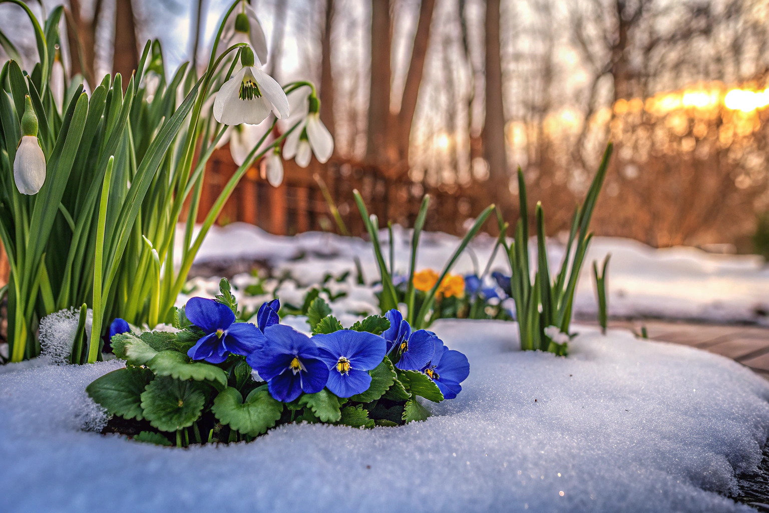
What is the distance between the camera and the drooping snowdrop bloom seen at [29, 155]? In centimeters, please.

Roughly 21.5 cm.

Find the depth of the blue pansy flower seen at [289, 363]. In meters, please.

Depth: 0.209 m.

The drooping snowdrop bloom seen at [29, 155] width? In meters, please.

I'd put it at 0.011 m.

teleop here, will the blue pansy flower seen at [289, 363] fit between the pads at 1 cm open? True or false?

False.

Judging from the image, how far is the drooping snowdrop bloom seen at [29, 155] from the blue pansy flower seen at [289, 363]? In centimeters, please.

Roughly 13.4 cm in a straight line.

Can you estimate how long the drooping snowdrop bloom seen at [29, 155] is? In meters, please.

0.040 m end to end.

